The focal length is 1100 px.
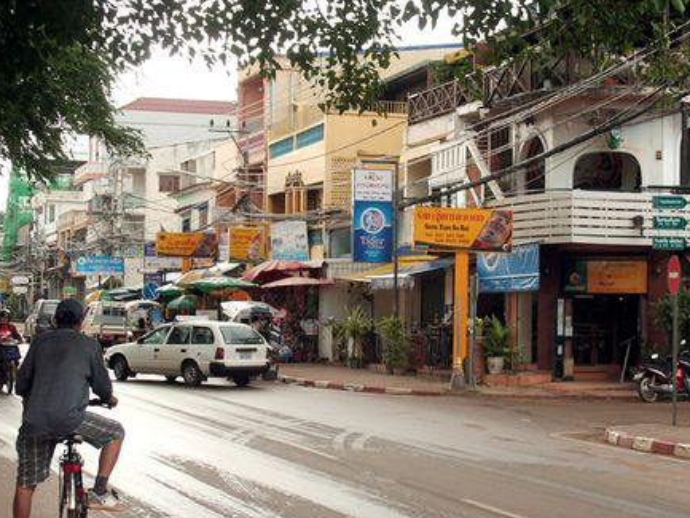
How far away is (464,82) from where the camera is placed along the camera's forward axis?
10.3 metres

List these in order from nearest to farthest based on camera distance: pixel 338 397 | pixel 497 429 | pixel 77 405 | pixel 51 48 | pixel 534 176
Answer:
pixel 77 405 → pixel 51 48 → pixel 497 429 → pixel 338 397 → pixel 534 176

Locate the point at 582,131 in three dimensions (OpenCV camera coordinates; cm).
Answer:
(653, -351, 3018)

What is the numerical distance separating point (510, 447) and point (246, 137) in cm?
3832

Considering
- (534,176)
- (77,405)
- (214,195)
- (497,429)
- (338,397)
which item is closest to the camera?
(77,405)

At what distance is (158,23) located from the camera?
32.3 feet

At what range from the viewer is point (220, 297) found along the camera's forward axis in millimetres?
50773

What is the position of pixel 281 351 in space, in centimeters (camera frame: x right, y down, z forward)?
(-226, 329, 3931)

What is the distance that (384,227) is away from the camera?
32.7m

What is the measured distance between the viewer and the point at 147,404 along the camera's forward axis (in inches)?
848

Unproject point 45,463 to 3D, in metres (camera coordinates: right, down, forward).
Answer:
(-2.05, 1.40, 7.63)

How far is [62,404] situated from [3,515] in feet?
8.85

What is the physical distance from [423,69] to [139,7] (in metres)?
31.1

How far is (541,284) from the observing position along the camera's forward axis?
29793 mm

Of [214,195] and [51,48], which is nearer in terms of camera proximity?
[51,48]

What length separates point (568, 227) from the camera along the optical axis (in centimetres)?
2795

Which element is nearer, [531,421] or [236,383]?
[531,421]

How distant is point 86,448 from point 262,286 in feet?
90.1

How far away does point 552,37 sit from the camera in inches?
399

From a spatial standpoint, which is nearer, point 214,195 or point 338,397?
point 338,397

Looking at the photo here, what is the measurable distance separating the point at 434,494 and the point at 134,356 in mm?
18986

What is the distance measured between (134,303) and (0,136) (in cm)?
3006

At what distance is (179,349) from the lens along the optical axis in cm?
2768
